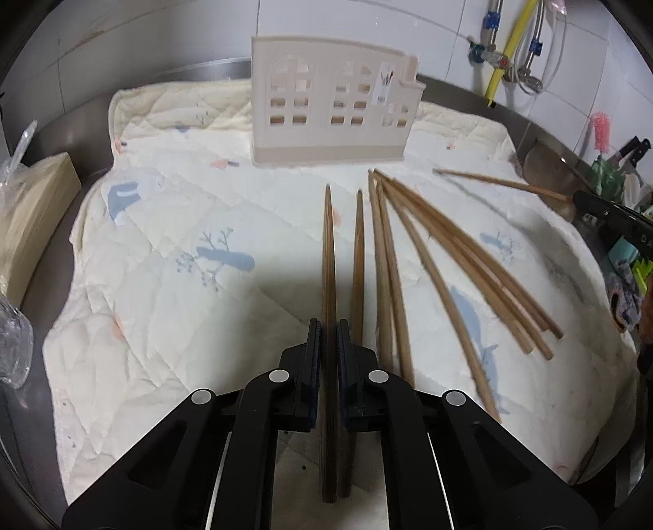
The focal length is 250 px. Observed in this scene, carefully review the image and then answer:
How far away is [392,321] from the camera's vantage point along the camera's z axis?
0.153 metres

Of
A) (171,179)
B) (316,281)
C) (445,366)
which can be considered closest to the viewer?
(445,366)

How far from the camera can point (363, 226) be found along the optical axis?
0.202 meters

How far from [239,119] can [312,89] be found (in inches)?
5.14

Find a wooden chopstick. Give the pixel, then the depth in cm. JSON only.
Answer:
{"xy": [328, 253], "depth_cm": 18.1}

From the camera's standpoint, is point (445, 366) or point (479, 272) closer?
point (445, 366)

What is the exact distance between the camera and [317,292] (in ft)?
0.522

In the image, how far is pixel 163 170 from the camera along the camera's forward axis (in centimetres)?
22.1

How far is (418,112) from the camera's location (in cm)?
34.4

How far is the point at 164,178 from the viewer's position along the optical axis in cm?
21.4

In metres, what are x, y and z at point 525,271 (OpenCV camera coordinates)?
(0.199, 0.008, 0.197)

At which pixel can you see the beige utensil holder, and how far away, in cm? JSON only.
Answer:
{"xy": [330, 102], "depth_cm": 20.8}

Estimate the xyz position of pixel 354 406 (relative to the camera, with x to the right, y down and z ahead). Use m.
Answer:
(0.008, 0.043, 0.066)

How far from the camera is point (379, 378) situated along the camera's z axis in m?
0.074

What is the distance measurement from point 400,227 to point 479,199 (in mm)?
150

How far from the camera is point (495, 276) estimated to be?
0.604 feet

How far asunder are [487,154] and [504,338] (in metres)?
0.418

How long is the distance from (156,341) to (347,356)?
4.51 inches

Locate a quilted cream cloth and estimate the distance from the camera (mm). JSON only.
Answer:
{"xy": [163, 285], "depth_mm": 143}

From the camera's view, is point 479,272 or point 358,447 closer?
point 358,447
